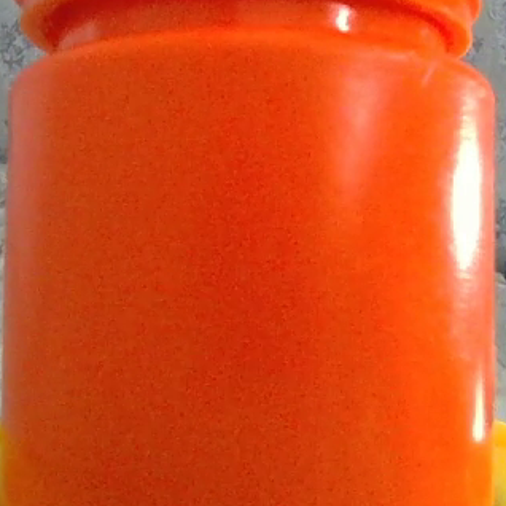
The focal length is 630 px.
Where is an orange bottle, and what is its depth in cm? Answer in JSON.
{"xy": [250, 263], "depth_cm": 4.8}
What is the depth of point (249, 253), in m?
0.048
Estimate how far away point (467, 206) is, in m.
0.056
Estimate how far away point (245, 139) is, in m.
0.048
